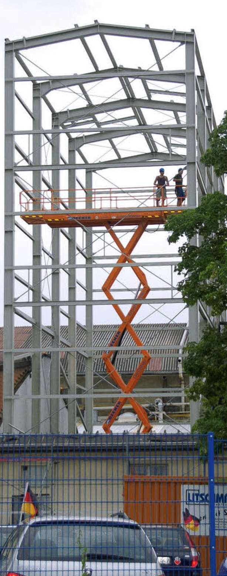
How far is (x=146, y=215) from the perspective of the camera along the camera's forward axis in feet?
105

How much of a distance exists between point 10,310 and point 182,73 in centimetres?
1005

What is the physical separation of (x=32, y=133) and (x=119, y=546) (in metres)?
22.2

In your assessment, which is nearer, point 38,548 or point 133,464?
point 38,548

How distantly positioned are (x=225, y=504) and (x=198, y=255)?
9.51 metres

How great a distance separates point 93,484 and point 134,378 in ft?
71.8

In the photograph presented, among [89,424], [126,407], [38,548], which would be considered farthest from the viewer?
[126,407]

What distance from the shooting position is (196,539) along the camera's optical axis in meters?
13.0

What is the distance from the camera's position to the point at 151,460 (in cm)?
1245

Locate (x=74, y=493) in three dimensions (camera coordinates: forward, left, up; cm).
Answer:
(1148, 50, -267)

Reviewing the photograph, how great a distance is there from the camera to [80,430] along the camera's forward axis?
44619mm

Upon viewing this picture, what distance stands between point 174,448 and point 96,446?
148cm

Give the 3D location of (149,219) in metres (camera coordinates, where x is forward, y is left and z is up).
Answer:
(32.89, -1.34, 2.54)

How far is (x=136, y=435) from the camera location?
12.1m

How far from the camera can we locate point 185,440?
13.2 m

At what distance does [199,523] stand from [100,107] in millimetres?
27092

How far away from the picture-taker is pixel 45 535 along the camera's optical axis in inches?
417

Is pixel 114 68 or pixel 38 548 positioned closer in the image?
pixel 38 548

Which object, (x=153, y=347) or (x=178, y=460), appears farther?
(x=153, y=347)

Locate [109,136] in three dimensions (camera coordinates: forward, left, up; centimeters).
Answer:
(3785, 17, 648)

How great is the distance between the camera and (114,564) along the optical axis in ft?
33.5

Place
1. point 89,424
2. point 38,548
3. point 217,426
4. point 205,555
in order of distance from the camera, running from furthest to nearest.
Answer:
point 89,424 > point 217,426 > point 205,555 > point 38,548

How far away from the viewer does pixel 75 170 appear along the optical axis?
38.5 metres
